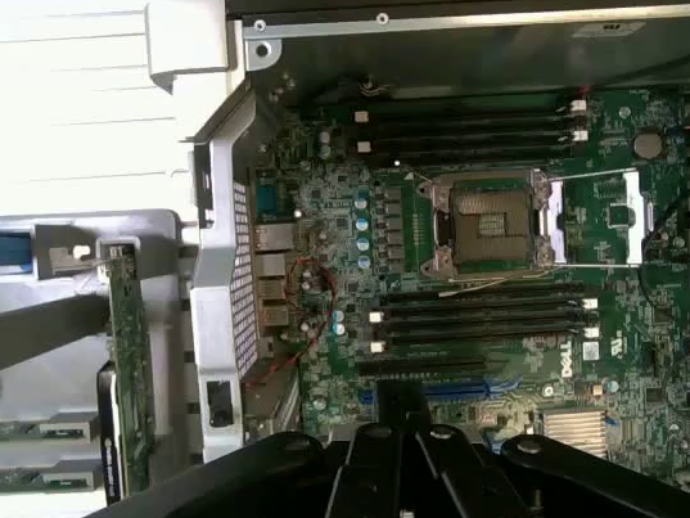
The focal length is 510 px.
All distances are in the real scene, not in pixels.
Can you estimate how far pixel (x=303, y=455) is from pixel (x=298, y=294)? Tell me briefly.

approx 26.0 centimeters

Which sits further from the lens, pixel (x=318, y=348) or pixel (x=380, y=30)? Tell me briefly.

Looks like pixel (x=318, y=348).

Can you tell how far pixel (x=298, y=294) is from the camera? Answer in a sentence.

It's roughly 35.8 centimeters from the lens.

